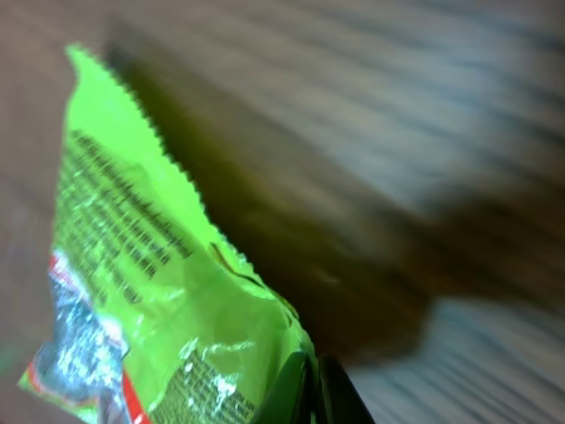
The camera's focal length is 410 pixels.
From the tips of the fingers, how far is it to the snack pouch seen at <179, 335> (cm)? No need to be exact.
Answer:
4
